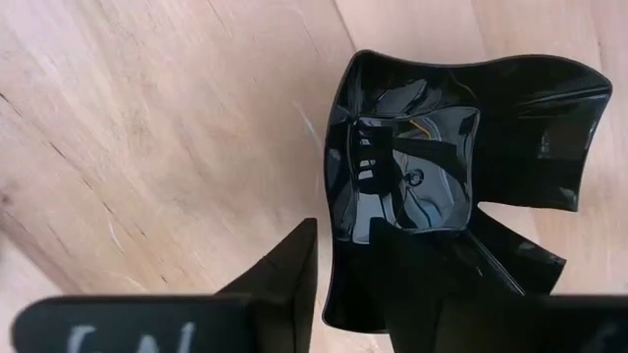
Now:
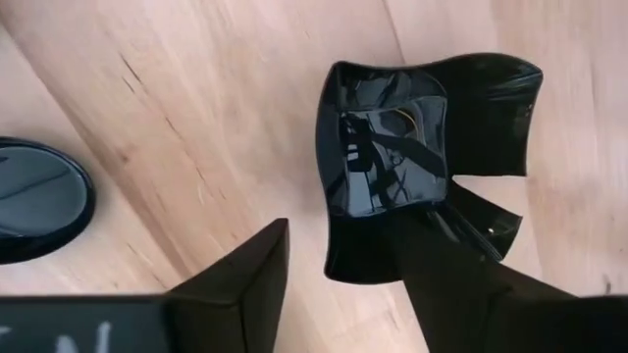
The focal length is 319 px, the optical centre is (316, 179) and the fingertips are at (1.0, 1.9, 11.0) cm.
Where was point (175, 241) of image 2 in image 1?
[90, 292]
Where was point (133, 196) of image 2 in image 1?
[27, 243]
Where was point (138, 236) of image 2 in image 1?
[41, 290]
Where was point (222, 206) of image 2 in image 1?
[142, 244]
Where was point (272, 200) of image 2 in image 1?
[208, 234]
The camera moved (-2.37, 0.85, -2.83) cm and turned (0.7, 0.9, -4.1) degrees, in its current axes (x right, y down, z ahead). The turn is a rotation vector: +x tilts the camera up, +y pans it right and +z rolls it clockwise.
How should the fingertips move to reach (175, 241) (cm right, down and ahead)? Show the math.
Match in image 1: (90, 292)
Lens distortion: small
Without the rotation = (90, 292) rotated by (-0.7, -0.9, 4.1) degrees = (74, 281)
Shift in x = 74 - 175 = -101 px
Pixels from centre = 74 - 316 = -242 px
Depth = (focal length * move right - pixels from centre * move ahead) / shift = (319 * (-2.37) - (-242) * (-2.83)) / (-101) = (-756.03 - 684.86) / (-101) = -1440.89 / (-101) = 14.3 cm
Right of the camera = (x - centre x) * depth / focal length = (175 - 316) * 14.3 / 319 = -6.3 cm
Down from the camera = (y - centre y) * depth / focal length = (241 - 179) * 14.3 / 319 = 2.8 cm
Offset = (right, down, depth) - fingertips = (-6.3, 2.8, 14.3) - (1.0, 1.9, 11.0) = (-7.3, 0.9, 3.3) cm
Between the fingers? no
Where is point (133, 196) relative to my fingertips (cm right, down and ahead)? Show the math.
Match in image 1: (27, 243)
Lens distortion: small
Without the rotation = (27, 243) rotated by (-0.7, -0.9, 4.1) degrees = (13, 227)
Shift in x = 13 - 133 = -120 px
Pixels from centre = 13 - 316 = -303 px
Depth = (focal length * move right - pixels from centre * move ahead) / shift = (319 * (-2.37) - (-303) * (-2.83)) / (-120) = (-756.03 - 857.49) / (-120) = -1613.52 / (-120) = 13.4 cm
Right of the camera = (x - centre x) * depth / focal length = (133 - 316) * 13.4 / 319 = -7.7 cm
Down from the camera = (y - centre y) * depth / focal length = (196 - 179) * 13.4 / 319 = 0.7 cm
Offset = (right, down, depth) - fingertips = (-7.7, 0.7, 13.4) - (1.0, 1.9, 11.0) = (-8.7, -1.2, 2.4) cm
Between the fingers? no
